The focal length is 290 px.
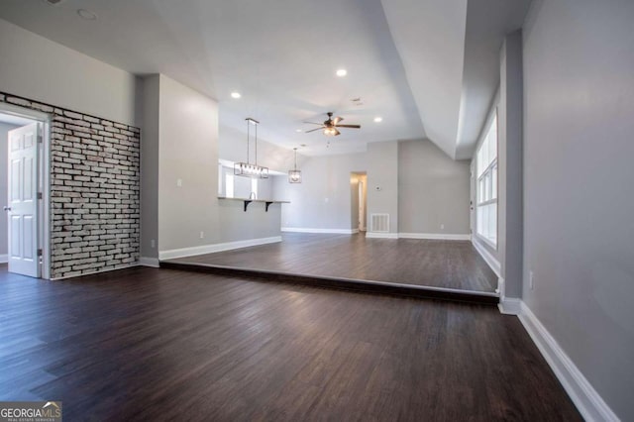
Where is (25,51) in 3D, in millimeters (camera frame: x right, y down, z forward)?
(-3443, -1888, 3441)

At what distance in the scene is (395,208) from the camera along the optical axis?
882cm

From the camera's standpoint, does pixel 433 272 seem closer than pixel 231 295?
No

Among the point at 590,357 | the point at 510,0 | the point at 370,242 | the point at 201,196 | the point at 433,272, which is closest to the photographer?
the point at 590,357

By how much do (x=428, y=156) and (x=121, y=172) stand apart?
7648mm

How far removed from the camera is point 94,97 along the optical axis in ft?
13.6

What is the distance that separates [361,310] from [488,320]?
1.03 m

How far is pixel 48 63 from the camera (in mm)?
3650

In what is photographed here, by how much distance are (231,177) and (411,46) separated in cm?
742

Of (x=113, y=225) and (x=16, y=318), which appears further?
(x=113, y=225)

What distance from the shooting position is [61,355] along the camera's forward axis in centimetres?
177

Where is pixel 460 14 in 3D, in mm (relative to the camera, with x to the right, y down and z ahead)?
(1160, -1593, 2363)

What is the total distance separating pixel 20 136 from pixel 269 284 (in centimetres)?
408

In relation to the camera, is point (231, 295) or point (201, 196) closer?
point (231, 295)

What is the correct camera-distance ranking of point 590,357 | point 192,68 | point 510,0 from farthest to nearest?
point 192,68
point 510,0
point 590,357

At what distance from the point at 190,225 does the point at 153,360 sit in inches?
148

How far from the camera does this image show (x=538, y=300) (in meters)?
1.99

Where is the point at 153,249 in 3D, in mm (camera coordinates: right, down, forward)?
(-2620, 609, 4660)

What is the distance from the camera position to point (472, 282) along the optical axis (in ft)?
10.5

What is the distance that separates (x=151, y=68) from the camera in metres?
4.41

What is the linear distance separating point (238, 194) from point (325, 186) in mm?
3109

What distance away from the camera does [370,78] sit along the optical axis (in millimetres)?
4676

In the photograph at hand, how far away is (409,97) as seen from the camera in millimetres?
5438
